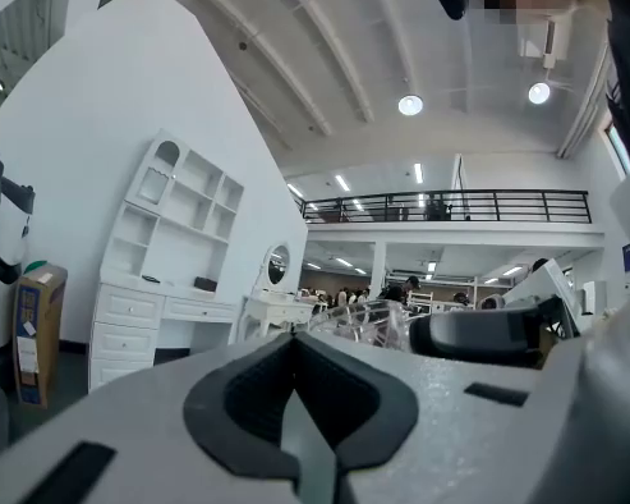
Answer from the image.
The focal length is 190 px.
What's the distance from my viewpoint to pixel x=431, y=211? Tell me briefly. The range from the camera to pixel x=431, y=211 is 13.9 ft.
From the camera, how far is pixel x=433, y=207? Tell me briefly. Pixel x=433, y=207 has a depth from the camera of 13.8 ft.
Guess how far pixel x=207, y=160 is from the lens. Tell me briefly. From the viewpoint of this photo, pixel x=207, y=160 is 4.8 ft away.
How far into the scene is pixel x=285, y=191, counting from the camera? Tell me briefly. From the lens, pixel x=285, y=191 is about 9.4 ft away.
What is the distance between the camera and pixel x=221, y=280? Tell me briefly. Looking through the camera, pixel x=221, y=280 is about 5.8 ft away.
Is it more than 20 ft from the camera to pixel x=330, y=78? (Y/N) N
